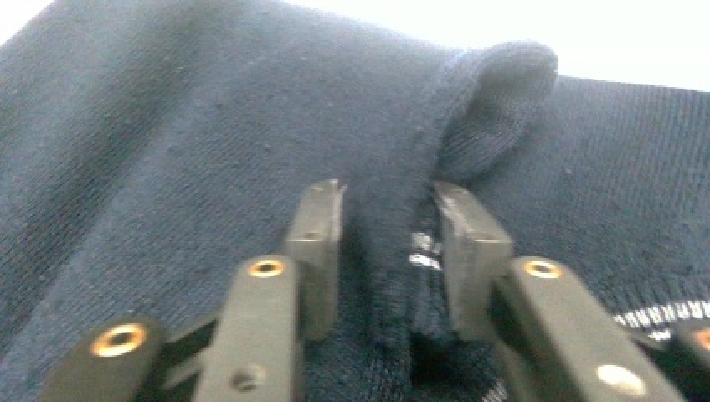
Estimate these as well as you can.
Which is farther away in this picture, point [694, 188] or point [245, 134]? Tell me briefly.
Farther: point [245, 134]
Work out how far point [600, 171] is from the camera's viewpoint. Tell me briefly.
About 103 mm.
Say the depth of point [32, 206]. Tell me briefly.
Around 108 mm.
